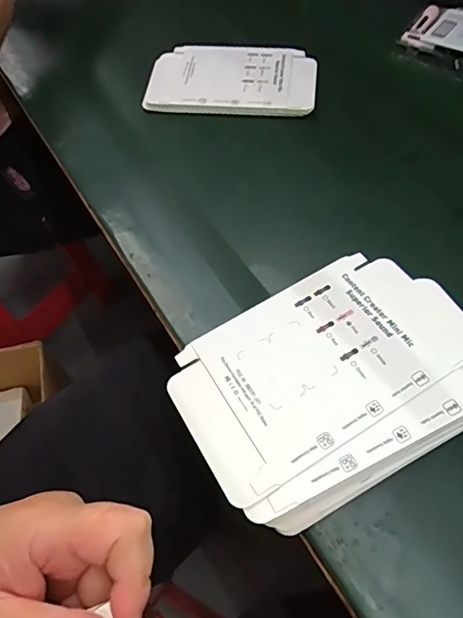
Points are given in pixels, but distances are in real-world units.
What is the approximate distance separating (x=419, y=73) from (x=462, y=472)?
48.1 cm

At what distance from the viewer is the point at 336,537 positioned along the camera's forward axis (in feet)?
1.06

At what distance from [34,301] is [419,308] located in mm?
1063

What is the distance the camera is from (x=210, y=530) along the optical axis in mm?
709

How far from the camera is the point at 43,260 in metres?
1.13

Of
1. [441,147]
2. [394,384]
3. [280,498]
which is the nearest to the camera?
[280,498]

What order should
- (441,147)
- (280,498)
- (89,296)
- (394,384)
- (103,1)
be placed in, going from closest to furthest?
(280,498) → (394,384) → (441,147) → (103,1) → (89,296)

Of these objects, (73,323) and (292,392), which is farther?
(73,323)

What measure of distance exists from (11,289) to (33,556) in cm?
112.0

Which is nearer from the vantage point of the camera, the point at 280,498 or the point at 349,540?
the point at 280,498

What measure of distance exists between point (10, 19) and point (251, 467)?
608 mm

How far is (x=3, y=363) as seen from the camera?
0.95 meters

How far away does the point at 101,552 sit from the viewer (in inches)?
7.44

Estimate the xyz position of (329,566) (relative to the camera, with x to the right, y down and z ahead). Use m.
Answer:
(0.067, 0.176, 0.318)

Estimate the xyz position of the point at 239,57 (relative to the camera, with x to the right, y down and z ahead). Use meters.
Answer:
(0.010, -0.314, 0.582)

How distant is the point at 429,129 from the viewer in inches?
20.91

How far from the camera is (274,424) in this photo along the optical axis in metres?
0.30

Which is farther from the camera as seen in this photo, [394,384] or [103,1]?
[103,1]

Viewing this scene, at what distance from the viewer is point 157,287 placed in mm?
435

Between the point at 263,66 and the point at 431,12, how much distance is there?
254 millimetres

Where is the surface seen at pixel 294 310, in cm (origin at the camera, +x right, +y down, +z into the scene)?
(4.7, 0.1, 34.4)

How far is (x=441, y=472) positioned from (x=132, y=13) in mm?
843

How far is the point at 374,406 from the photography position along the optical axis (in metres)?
0.30
